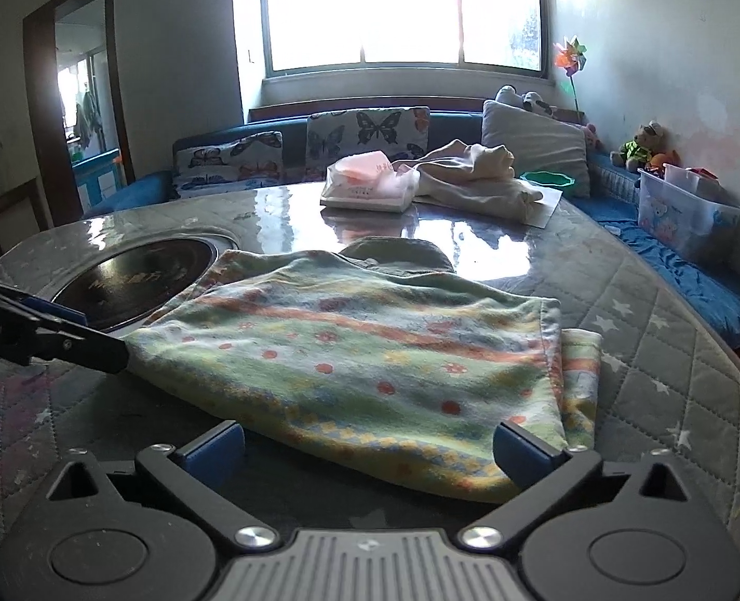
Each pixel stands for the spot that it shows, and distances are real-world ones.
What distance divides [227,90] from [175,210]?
1661mm

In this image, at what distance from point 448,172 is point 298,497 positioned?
49.4 cm

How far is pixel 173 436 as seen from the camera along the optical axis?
0.630ft

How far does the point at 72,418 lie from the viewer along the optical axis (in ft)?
0.66

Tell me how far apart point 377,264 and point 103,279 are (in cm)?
34.9

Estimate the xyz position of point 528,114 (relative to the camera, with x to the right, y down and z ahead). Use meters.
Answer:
(0.828, -0.995, 1.751)

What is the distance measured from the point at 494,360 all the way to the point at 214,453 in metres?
0.16

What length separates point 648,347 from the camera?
237 mm

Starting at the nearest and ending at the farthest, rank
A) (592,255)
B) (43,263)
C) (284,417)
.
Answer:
(284,417) → (592,255) → (43,263)

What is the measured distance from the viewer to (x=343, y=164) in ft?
1.69

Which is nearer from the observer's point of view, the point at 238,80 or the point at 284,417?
the point at 284,417

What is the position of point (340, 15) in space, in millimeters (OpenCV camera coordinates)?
(-209, -2082, 2235)

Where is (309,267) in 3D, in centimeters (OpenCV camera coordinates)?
(-4.9, -2.8, 31.4)

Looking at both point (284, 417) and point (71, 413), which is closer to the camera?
point (284, 417)

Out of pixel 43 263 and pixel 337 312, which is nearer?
pixel 337 312

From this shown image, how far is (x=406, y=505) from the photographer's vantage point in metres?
0.15

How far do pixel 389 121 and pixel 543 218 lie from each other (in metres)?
1.52

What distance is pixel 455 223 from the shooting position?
0.46m

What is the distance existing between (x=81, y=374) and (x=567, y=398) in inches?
13.56

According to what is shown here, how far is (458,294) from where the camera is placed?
271 millimetres

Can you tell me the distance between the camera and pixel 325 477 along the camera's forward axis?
6.68 inches

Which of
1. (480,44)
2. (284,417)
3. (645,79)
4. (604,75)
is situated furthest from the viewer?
(480,44)

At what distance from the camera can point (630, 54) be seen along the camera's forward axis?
1.40m
